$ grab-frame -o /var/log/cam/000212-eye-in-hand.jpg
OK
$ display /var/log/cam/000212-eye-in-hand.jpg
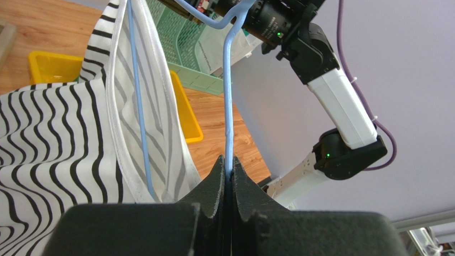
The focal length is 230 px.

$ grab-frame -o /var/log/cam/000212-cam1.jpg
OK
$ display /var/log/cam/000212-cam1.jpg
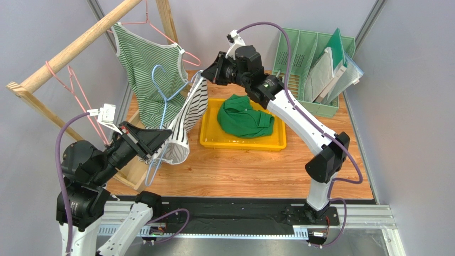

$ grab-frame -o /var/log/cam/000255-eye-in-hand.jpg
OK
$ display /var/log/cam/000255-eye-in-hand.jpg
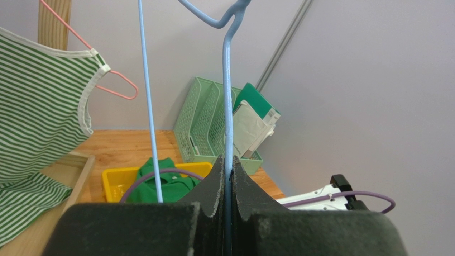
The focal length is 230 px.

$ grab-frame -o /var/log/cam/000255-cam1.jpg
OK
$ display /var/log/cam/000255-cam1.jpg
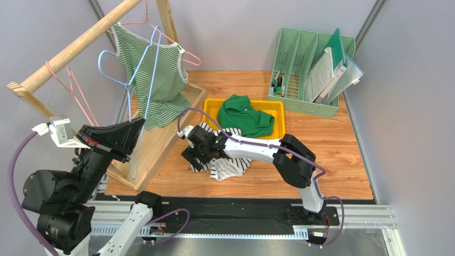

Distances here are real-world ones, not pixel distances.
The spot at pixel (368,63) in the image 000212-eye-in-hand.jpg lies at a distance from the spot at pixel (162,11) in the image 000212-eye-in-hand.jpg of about 68 centimeters.
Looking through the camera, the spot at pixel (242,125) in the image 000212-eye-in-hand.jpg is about 99 centimeters away.
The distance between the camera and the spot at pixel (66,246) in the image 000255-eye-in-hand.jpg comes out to 3 centimeters.
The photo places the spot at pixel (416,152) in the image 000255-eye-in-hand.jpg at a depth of 71 centimeters.
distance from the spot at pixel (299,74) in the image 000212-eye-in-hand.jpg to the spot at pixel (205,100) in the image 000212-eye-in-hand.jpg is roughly 58 centimeters
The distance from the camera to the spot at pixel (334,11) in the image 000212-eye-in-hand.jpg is 80 centimeters.
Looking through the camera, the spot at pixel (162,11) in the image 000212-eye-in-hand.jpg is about 73 centimeters away.
